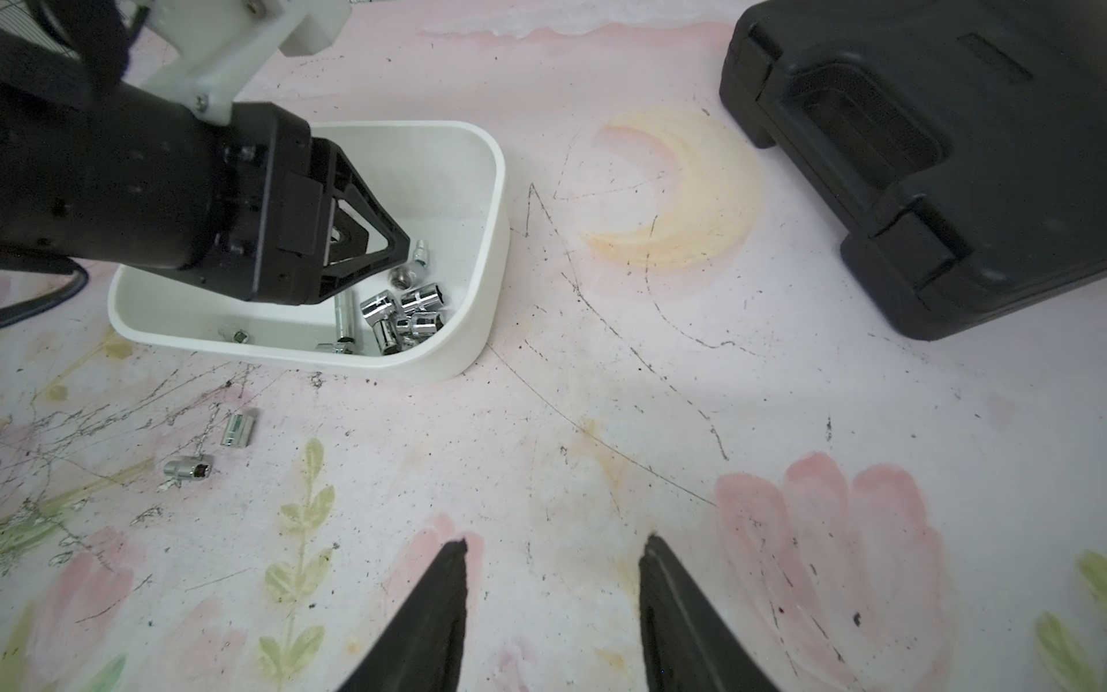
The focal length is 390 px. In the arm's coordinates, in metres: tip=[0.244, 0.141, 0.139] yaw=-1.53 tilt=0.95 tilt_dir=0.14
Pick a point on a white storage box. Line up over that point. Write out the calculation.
White storage box: pixel (428, 166)
Where the gripper would land: (580, 559)
Offset right in the picture ≈ -0.101 m
Offset up in the picture ≈ 0.238 m
Picture right, in the arm's axes = (cos(yaw), sin(yaw)) = (cos(-1.53), sin(-1.53)) = (0.041, -0.999)
Picture up, in the arm's axes = (-sin(yaw), cos(yaw)) = (0.999, 0.041)
Move = offset right × picture right + offset up × picture up = -0.101 × (0.041, -0.999) + 0.238 × (0.999, 0.041) = (0.234, 0.111) m
New position = tip + move = (0.244, 0.141) + (0.234, 0.111) = (0.478, 0.252) m
Distance to move = √(0.234² + 0.111²) = 0.259 m
Lined up to begin with (within 0.02 m)? 0.259 ≥ 0.02, so no
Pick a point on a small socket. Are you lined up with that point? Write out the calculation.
Small socket: pixel (182, 467)
Where the gripper would land: (580, 559)
Offset right in the picture ≈ -0.256 m
Offset up in the picture ≈ 0.046 m
Picture right, in the arm's axes = (cos(yaw), sin(yaw)) = (cos(-1.53), sin(-1.53)) = (0.041, -0.999)
Picture up, in the arm's axes = (-sin(yaw), cos(yaw)) = (0.999, 0.041)
Move = offset right × picture right + offset up × picture up = -0.256 × (0.041, -0.999) + 0.046 × (0.999, 0.041) = (0.035, 0.258) m
New position = tip + move = (0.244, 0.141) + (0.035, 0.258) = (0.279, 0.399) m
Distance to move = √(0.035² + 0.258²) = 0.260 m
Lined up (within 0.02 m)? 0.260 ≥ 0.02, so no
